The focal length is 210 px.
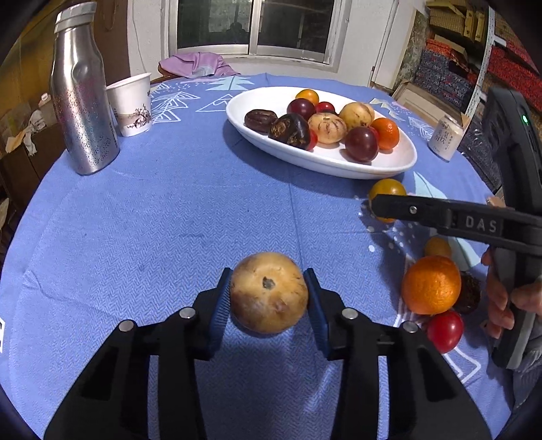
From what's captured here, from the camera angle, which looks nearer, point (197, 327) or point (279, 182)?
point (197, 327)

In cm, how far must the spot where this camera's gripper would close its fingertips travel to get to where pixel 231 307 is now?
3.5

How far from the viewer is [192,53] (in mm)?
754

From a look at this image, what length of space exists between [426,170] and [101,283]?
1.405 ft

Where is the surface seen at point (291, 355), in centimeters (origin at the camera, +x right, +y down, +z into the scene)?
(1.4, 7.5, 10.1)

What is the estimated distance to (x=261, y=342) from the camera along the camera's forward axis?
10.4 centimetres

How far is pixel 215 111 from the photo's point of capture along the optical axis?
29.0 cm

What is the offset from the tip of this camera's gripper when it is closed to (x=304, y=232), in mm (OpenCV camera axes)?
(28, -28, 27)

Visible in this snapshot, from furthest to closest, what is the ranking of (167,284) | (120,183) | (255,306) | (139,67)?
(139,67)
(120,183)
(167,284)
(255,306)

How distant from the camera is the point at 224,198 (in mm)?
171

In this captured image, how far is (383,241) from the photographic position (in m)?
0.16

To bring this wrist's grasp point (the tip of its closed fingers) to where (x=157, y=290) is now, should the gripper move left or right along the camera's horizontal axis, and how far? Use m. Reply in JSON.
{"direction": "left", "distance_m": 0.070}

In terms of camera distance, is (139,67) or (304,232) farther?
(139,67)

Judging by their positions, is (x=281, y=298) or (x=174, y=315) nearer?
(x=174, y=315)

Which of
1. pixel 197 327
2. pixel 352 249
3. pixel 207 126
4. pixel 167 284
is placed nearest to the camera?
pixel 197 327

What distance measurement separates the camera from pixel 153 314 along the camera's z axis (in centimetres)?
10.4

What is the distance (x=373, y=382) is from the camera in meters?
0.04

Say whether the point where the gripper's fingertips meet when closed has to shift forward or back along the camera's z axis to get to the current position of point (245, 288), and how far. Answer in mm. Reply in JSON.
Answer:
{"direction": "back", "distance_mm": 32}

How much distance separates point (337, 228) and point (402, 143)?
0.640ft

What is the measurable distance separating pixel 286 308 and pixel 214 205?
4.14 inches

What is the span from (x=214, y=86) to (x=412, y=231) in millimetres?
460

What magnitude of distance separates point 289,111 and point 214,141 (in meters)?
0.11

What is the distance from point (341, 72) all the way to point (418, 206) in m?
1.53

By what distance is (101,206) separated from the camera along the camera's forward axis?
15.1 cm

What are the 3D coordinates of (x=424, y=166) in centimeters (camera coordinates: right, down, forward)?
(26.2, -9.4, 26.7)

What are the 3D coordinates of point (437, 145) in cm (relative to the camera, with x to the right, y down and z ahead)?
(35.9, -16.5, 30.7)

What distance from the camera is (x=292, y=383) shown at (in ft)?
0.29
